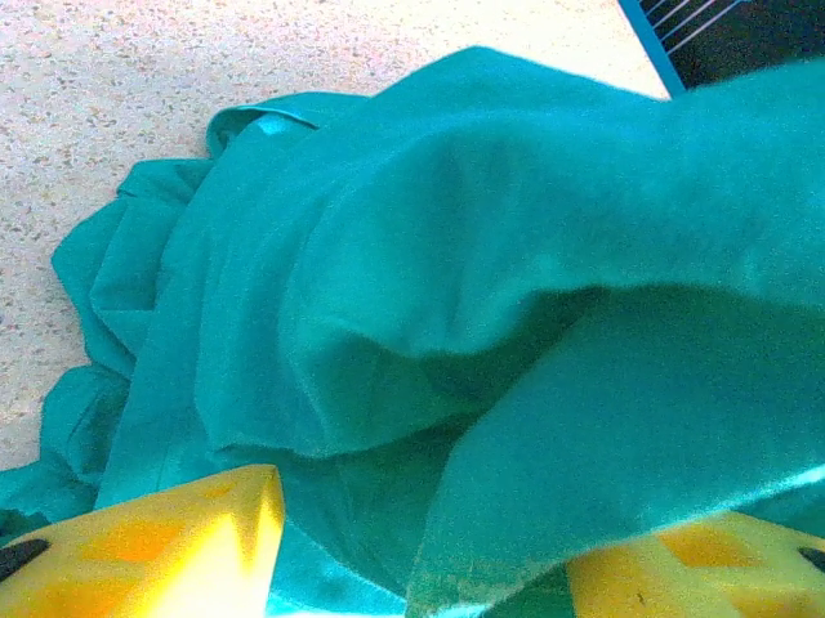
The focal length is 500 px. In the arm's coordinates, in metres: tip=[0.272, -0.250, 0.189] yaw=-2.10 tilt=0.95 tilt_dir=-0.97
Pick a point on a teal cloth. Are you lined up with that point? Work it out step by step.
Teal cloth: at (503, 296)
Spot straight below the gripper: (419, 492)
Error right in the image ≈ -0.012 m (measured in the arm's xy plane; from this camera angle, the point appears right of the landing spot)
Error up in the image ≈ 0.022 m
Image right, in the arm's axes = (cos(yaw), sin(yaw)) = (cos(-2.10), sin(-2.10)) = (-0.505, -0.863)
Image up, in the arm's axes = (-sin(yaw), cos(yaw)) = (0.863, -0.505)
Move = error right × image right + error up × image up = -0.012 × (-0.505, -0.863) + 0.022 × (0.863, -0.505) = (0.025, -0.001) m
Target = tip + move = (0.272, -0.250) + (0.025, -0.001) = (0.297, -0.251) m
Distance to move = √(0.025² + (-0.001)²) = 0.025 m
Lined up (within 0.02 m)? 0.025 ≥ 0.02, so no
